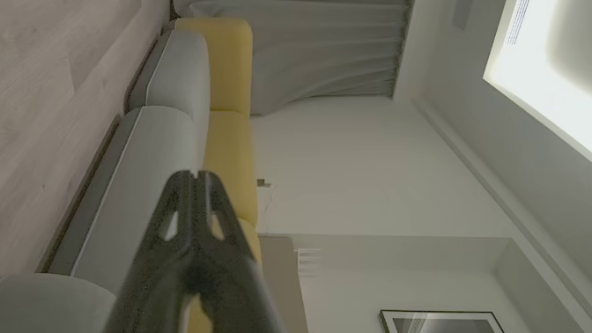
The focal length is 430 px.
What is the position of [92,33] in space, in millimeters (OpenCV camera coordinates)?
(-710, -470, 1382)

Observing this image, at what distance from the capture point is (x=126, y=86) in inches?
74.34

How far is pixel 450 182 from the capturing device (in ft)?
10.390

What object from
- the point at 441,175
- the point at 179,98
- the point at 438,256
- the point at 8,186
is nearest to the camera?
the point at 8,186

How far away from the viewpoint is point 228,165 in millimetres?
2399

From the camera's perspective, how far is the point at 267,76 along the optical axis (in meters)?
3.613

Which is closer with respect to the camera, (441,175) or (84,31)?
(84,31)

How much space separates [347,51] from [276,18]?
711mm

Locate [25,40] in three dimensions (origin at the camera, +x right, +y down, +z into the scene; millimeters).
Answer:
(-642, -300, 910)

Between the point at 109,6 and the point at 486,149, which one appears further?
the point at 486,149

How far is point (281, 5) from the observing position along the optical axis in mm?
3437

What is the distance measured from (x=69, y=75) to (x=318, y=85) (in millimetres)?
2825

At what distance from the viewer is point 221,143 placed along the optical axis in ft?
8.498

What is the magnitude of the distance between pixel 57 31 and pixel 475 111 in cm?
312.6

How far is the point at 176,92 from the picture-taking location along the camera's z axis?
6.172ft

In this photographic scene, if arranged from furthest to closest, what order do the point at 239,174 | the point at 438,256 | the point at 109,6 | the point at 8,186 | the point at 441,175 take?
1. the point at 441,175
2. the point at 438,256
3. the point at 239,174
4. the point at 109,6
5. the point at 8,186

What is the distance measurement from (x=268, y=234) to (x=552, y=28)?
7.474 feet

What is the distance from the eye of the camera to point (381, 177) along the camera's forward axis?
3098 millimetres

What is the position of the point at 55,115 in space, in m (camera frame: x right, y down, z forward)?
(-0.668, -0.139, 1.098)

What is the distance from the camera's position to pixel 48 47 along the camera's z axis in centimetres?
103.3

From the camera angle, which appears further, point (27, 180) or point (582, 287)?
point (582, 287)

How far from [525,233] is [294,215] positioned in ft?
4.401

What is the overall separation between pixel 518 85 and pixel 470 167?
640mm
